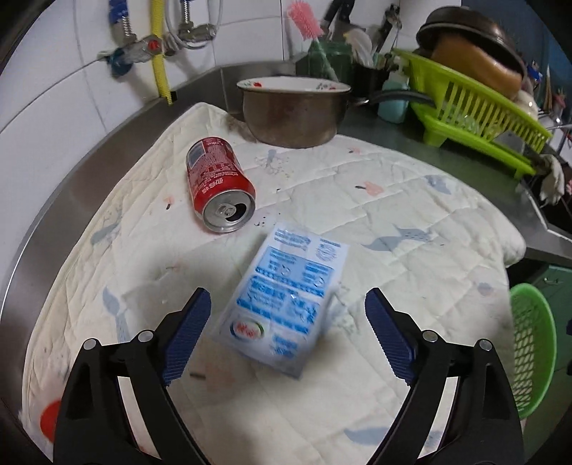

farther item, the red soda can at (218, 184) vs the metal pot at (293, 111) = The metal pot.
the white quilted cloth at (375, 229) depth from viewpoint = 0.227 metres.
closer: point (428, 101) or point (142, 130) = Point (142, 130).
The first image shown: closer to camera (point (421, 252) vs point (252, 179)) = Point (421, 252).
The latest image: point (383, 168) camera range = 0.294 metres.
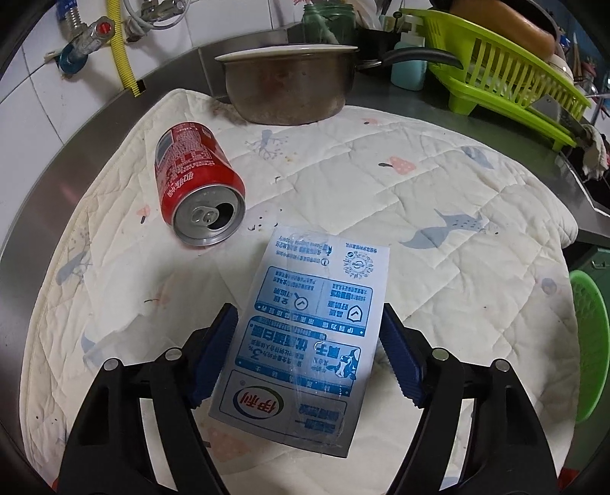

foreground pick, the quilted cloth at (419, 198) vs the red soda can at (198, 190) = The red soda can.
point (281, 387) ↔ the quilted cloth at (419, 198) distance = 0.178 metres.
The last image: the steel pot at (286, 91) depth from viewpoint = 0.221 metres.
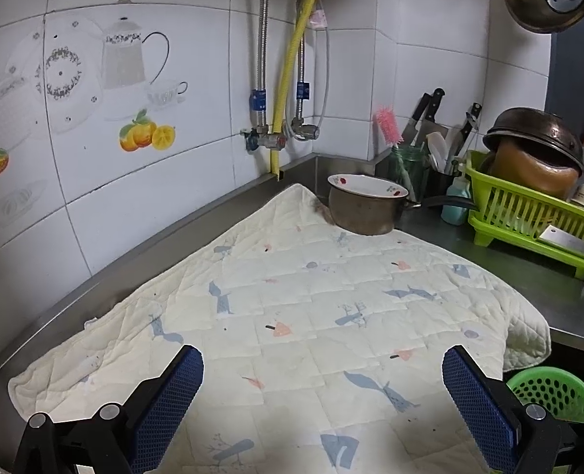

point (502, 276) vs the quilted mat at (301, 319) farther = Point (502, 276).
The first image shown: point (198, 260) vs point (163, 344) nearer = Point (163, 344).
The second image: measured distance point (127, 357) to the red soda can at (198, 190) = 0.140 metres.
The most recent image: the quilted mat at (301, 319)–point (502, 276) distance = 0.430 metres.
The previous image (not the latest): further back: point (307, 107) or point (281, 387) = Point (307, 107).
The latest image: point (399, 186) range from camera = 0.677 metres.
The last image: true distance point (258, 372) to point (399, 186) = 0.533 metres.
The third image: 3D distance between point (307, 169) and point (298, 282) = 0.373 metres.
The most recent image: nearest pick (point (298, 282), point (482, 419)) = Point (482, 419).
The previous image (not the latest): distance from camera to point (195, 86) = 0.305 metres.
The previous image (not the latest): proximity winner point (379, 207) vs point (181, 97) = Point (379, 207).
